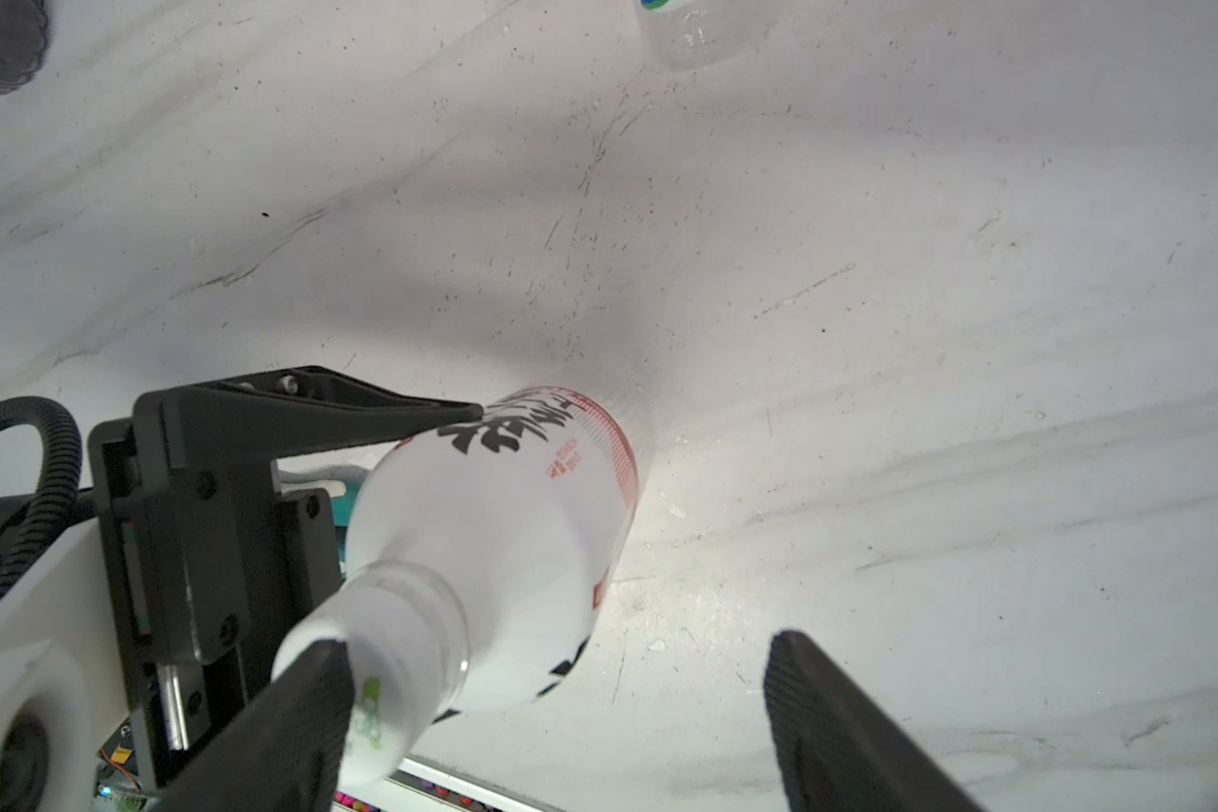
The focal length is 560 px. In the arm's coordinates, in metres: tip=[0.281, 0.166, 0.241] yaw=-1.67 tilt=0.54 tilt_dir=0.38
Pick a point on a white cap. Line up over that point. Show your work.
White cap: pixel (395, 617)
Where the gripper would land: (615, 549)
Gap right in the picture ≈ -0.032 m
Gap up in the picture ≈ 0.004 m
Picture right, in the arm's axes = (cos(yaw), sin(yaw)) = (cos(-1.67), sin(-1.67)) = (-0.099, -0.995)
Picture up, in the arm's axes = (-sin(yaw), cos(yaw)) = (0.995, -0.099)
Move = gap right × picture right + gap up × picture up = -0.032 × (-0.099, -0.995) + 0.004 × (0.995, -0.099) = (0.007, 0.031) m
Target = tip + move = (0.281, 0.166) + (0.007, 0.031) = (0.288, 0.197) m
Length of the move = √(0.007² + 0.031²) = 0.032 m
Lined up before moving (within 0.02 m)? 0.032 ≥ 0.02, so no
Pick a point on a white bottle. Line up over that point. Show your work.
White bottle: pixel (489, 523)
Where the gripper would land: (615, 549)
Gap right in the picture ≈ -0.026 m
Gap up in the picture ≈ 0.011 m
Picture right, in the arm's axes = (cos(yaw), sin(yaw)) = (cos(-1.67), sin(-1.67)) = (-0.099, -0.995)
Picture up, in the arm's axes = (-sin(yaw), cos(yaw)) = (0.995, -0.099)
Move = gap right × picture right + gap up × picture up = -0.026 × (-0.099, -0.995) + 0.011 × (0.995, -0.099) = (0.014, 0.025) m
Target = tip + move = (0.281, 0.166) + (0.014, 0.025) = (0.295, 0.191) m
Length of the move = √(0.014² + 0.025²) = 0.029 m
Lined up before moving (within 0.02 m)? 0.029 ≥ 0.02, so no
